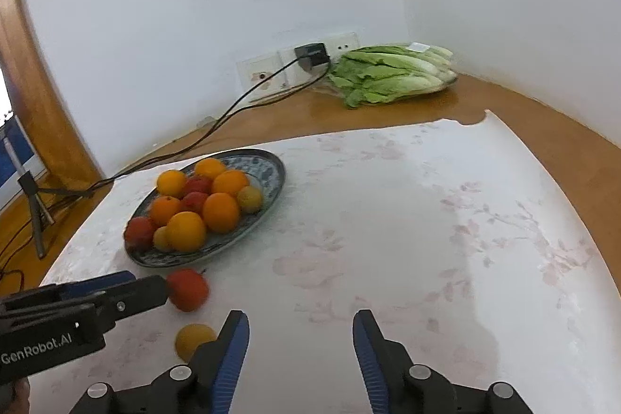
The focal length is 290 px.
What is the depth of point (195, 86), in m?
0.46
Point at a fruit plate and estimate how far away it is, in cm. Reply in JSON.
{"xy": [263, 167], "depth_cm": 29.2}
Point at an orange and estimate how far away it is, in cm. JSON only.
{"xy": [185, 229], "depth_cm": 21.1}
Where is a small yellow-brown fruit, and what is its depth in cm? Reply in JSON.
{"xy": [193, 335], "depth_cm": 15.8}
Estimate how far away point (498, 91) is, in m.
0.38
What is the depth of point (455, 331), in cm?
14.0
